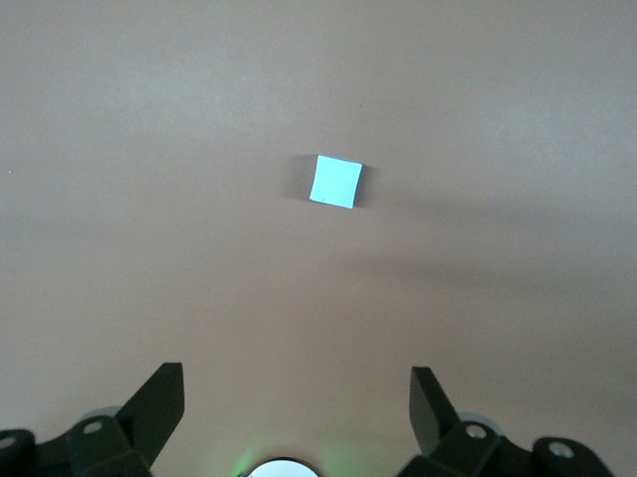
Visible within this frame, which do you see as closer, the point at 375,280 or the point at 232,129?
the point at 232,129

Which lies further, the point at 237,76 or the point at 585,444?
the point at 585,444

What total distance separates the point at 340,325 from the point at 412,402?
18.86 inches

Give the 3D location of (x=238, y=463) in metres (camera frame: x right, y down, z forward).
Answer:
(-0.150, 0.399, 0.691)

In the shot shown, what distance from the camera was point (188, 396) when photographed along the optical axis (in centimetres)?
66.2

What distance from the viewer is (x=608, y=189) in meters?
0.56

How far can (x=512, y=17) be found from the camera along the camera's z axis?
0.51m

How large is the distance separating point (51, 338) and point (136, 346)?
0.15 metres

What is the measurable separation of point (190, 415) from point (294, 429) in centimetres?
18.3

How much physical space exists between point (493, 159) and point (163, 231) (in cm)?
50.2

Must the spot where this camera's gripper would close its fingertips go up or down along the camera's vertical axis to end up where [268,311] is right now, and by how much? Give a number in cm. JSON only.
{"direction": "down", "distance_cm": 4.8}

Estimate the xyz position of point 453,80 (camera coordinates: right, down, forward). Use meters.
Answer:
(0.182, -0.224, 0.529)

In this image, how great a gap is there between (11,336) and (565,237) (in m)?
0.91

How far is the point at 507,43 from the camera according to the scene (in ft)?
1.69

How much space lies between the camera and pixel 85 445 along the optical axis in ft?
0.32

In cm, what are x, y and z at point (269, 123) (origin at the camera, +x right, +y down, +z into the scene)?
(-7.5, -17.0, 55.1)

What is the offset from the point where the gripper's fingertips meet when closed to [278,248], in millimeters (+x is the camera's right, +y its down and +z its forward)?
(-56, -53, 430)

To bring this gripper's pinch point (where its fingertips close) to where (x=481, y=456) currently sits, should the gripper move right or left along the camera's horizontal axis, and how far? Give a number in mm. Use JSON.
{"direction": "right", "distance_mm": 50}

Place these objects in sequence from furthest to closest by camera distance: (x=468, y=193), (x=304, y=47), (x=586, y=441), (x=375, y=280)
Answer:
(x=586, y=441) > (x=375, y=280) > (x=468, y=193) > (x=304, y=47)

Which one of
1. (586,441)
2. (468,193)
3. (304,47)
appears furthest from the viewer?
(586,441)

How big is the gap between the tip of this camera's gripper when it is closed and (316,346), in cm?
47.8

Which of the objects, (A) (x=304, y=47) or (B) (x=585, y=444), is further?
(B) (x=585, y=444)

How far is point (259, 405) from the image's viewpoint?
2.170 ft

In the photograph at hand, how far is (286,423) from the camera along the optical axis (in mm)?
668

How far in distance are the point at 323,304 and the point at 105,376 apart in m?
0.40

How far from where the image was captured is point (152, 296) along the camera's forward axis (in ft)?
2.03

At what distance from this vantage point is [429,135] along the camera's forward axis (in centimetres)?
54.7
